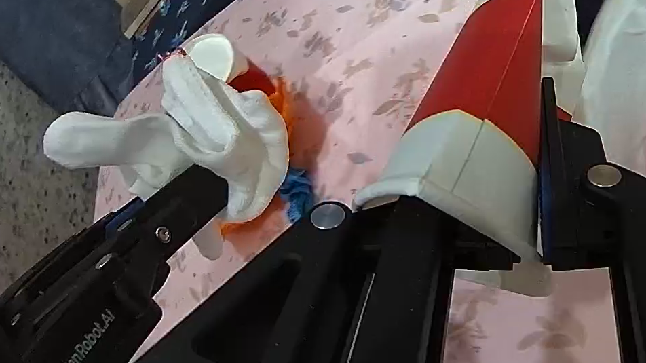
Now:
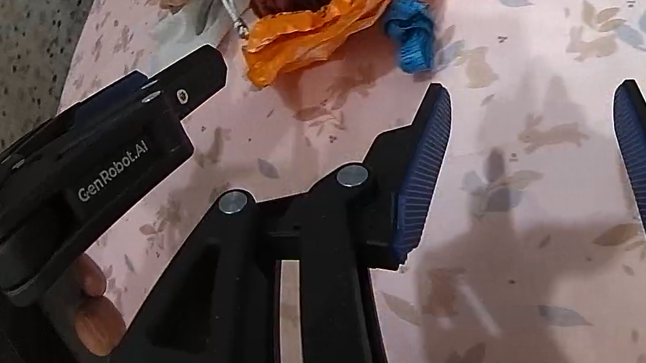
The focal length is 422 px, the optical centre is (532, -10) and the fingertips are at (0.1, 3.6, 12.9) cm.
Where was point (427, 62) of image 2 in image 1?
[306, 215]
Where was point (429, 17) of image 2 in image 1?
[305, 182]
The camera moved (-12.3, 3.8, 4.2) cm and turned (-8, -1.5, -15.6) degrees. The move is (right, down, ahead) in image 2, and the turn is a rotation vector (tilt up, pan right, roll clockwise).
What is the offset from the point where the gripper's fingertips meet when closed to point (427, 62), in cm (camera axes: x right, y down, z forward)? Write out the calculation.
Match in image 1: (306, 215)
Lens distortion: too large to triangulate
Depth by eye ≈ 20.2 cm
Right of the camera ≈ -5.2 cm
Down from the camera ≈ 3.5 cm
Offset = (right, down, depth) − fingertips = (-5.2, 3.5, 20.2) − (0.1, 3.6, 12.9) = (-5.3, -0.1, 7.3) cm
If I closed now, would that point be between the fingertips? no
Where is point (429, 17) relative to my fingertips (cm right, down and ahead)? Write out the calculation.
Match in image 1: (305, 182)
Lens distortion: too large to triangulate
Depth by eye ≈ 21.5 cm
Right of the camera ≈ -5.4 cm
Down from the camera ≈ 1.4 cm
Offset = (right, down, depth) − fingertips = (-5.4, 1.4, 21.5) − (0.1, 3.6, 12.9) = (-5.5, -2.2, 8.6) cm
If I closed now, would that point be between the fingertips? no
